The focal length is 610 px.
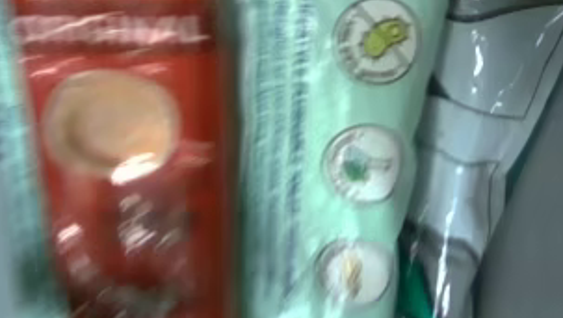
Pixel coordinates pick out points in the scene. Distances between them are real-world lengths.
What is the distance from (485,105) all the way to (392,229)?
26mm

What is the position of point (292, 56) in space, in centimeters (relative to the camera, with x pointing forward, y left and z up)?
(9.1, -0.2, 1.5)

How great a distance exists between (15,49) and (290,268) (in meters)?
0.06

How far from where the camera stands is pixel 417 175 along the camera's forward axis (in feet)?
0.35

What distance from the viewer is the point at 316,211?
0.10 meters

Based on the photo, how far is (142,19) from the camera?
8.5 cm

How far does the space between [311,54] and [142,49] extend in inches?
0.96

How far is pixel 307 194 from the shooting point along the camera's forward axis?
0.10 metres

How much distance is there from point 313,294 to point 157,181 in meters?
0.03

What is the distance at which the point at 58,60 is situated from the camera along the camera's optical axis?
0.289 ft

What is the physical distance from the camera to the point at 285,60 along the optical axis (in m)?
0.09

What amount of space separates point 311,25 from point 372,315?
0.05 m

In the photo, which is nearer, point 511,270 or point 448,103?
point 448,103

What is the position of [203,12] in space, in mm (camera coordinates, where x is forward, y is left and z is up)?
(86, 11, 21)

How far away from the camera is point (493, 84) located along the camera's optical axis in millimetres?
99

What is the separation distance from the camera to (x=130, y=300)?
104mm

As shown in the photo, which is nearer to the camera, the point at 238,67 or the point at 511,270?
the point at 238,67

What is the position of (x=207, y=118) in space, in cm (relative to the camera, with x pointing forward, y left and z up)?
(9.0, 1.1, 0.6)

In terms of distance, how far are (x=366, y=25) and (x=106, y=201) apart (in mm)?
48

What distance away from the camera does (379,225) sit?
0.325 ft
